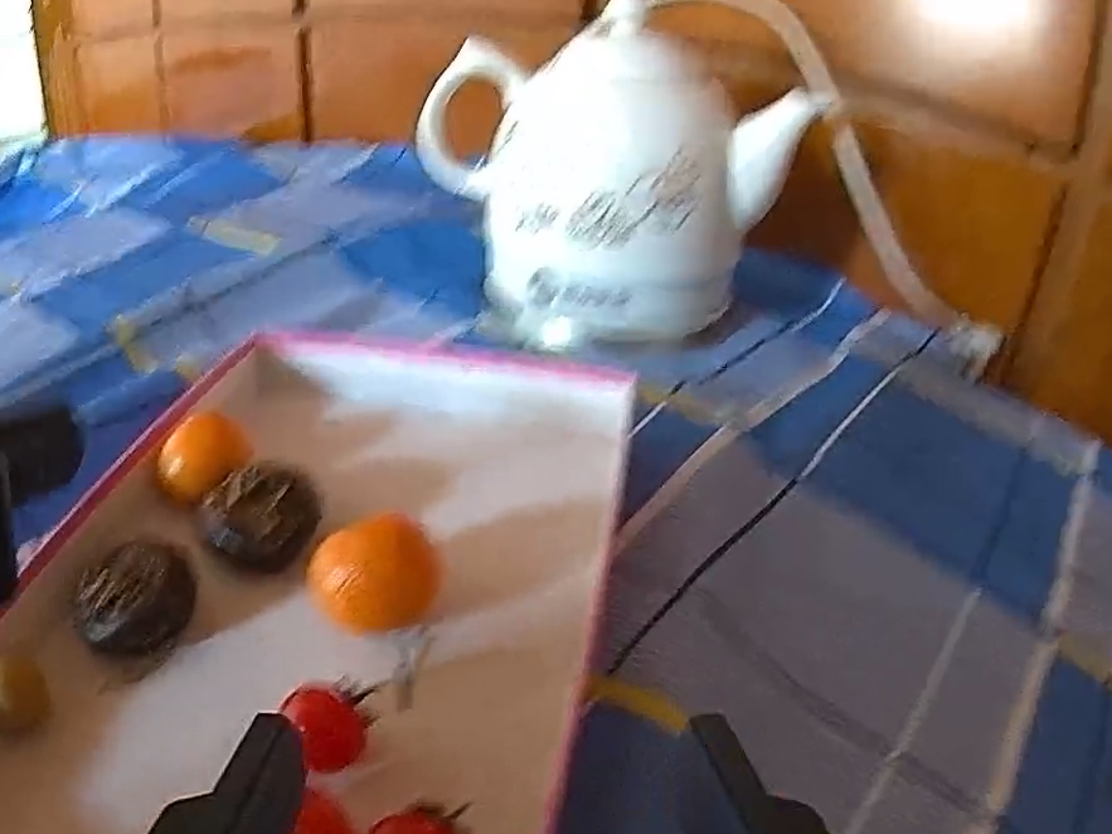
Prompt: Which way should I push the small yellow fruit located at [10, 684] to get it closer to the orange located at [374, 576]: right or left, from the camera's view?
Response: right

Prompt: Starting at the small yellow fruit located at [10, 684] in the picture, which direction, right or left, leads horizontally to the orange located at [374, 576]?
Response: right

